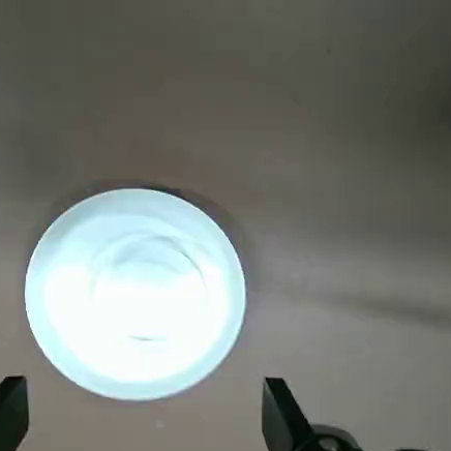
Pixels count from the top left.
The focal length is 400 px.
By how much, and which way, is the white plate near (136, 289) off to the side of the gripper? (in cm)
Approximately 2 cm left.
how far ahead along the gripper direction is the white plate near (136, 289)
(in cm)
20 cm more.
